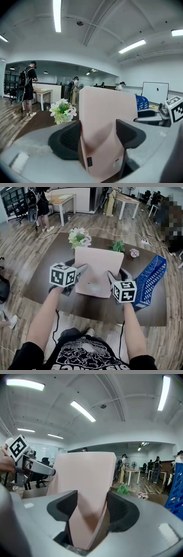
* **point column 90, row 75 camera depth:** 567 cm
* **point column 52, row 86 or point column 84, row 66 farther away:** Point column 84, row 66
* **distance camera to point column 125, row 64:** 302 cm
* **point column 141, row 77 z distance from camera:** 203 cm
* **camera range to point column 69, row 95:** 269 cm
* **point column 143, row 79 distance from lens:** 192 cm
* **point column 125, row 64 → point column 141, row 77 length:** 150 cm
